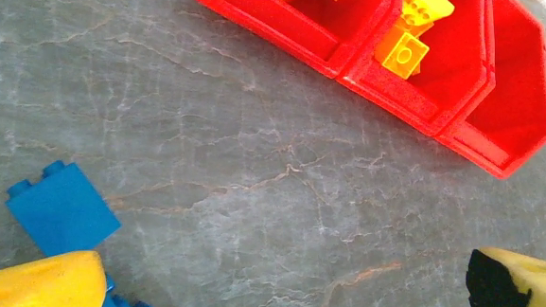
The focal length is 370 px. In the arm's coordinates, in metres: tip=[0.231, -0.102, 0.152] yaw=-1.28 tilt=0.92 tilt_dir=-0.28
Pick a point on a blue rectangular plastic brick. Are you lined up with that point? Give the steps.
Blue rectangular plastic brick: pixel (62, 212)
Where the gripper would land if it went straight down: (136, 253)
Error right in the picture ≈ -0.042 m
Error up in the picture ≈ 0.020 m
Picture right, in the arm's axes = (cos(yaw), sin(yaw)) = (cos(-1.28), sin(-1.28)) = (0.287, -0.958)
Picture up, in the arm's axes = (-sin(yaw), cos(yaw)) = (0.958, 0.287)
Move = error right * picture right + error up * picture up = -0.042 * (0.287, -0.958) + 0.020 * (0.958, 0.287) = (0.007, 0.046) m
Target = tip + move = (0.231, -0.102) + (0.007, 0.046) = (0.238, -0.056) m
Distance to move = sqrt(0.007^2 + 0.046^2) = 0.047 m
Lined up (within 0.02 m)? 0.047 >= 0.02, so no
